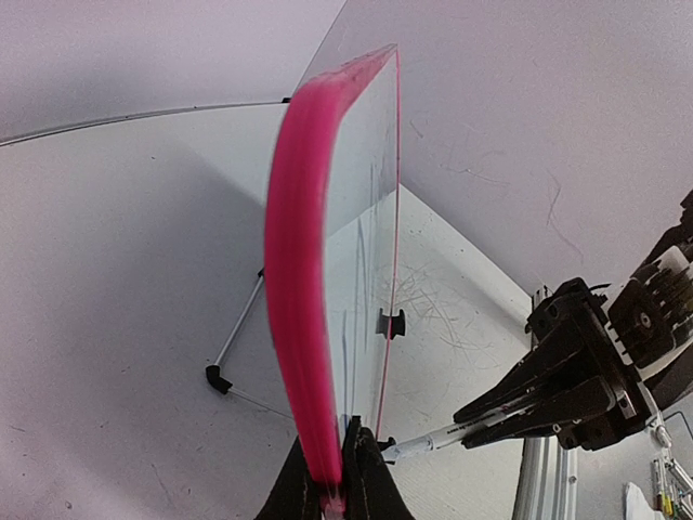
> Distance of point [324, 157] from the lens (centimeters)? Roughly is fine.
about 4 cm
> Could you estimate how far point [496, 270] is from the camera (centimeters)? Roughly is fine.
about 73 cm
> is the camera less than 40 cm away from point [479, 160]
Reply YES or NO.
NO
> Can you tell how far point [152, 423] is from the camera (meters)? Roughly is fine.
about 0.22 m
